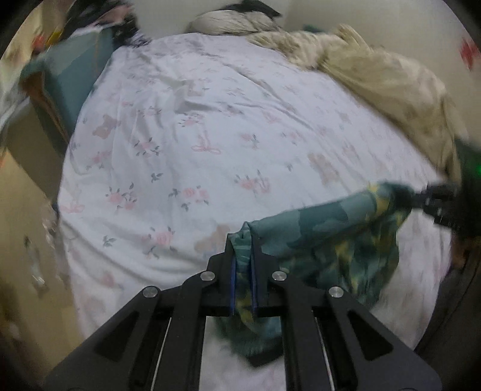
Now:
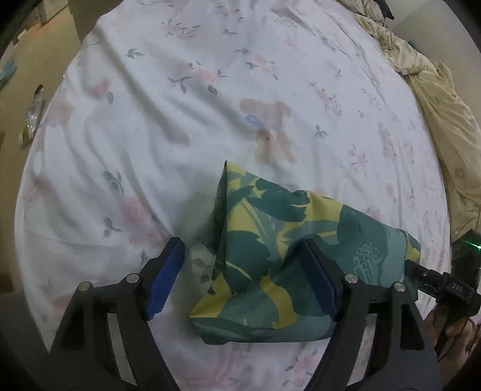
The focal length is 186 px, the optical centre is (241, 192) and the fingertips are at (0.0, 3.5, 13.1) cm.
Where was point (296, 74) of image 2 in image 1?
[221, 183]
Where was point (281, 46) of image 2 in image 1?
[199, 158]
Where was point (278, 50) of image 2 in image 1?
[198, 167]
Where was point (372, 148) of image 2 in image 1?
[307, 181]
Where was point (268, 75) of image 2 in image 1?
[201, 204]
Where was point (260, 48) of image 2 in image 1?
[184, 178]
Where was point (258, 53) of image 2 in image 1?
[185, 187]
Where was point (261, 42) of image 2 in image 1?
[182, 169]
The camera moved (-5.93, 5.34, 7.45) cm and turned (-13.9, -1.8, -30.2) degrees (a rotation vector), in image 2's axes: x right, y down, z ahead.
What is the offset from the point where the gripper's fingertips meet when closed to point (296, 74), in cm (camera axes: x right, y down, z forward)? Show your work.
Same point in image 1: (221, 183)
Lens distortion: too large to triangulate
Estimated depth ≈ 18.0 cm
Right of the camera ≈ 6.6 cm
Down from the camera ≈ -14.0 cm
From the fingertips = (right, down, depth) - fingertips = (6.6, -14.0, 18.0) - (0.0, 3.5, 13.1) = (6.6, -17.5, 4.9) cm
Between the fingers? no
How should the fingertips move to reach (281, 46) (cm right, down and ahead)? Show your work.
Same point in image 1: (199, 158)
Lens distortion: too large to triangulate
Estimated depth ≈ 18.6 cm
Right of the camera ≈ 5.3 cm
Down from the camera ≈ -19.5 cm
From the fingertips = (right, down, depth) - fingertips = (5.3, -19.5, 18.6) - (0.0, 3.5, 13.1) = (5.3, -23.0, 5.5) cm
Between the fingers? no
